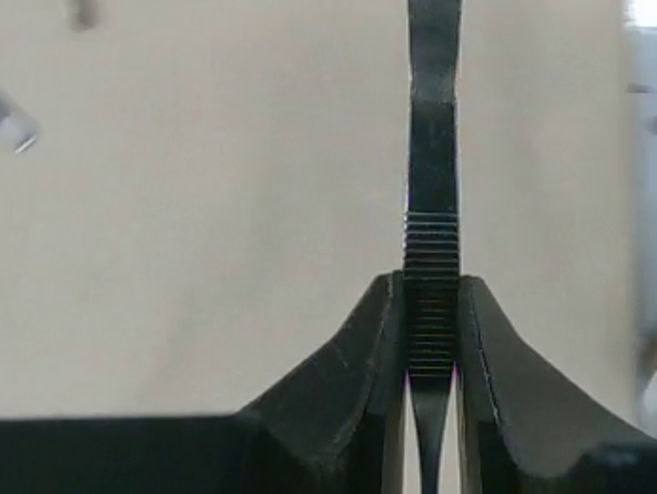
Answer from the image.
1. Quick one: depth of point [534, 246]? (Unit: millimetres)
248mm.
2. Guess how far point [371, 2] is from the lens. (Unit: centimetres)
24.0cm.
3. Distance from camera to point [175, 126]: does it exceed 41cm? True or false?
False.
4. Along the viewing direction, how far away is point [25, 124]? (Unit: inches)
10.9in.
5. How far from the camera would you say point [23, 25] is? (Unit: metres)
0.268m.
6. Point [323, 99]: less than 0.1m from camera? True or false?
False.
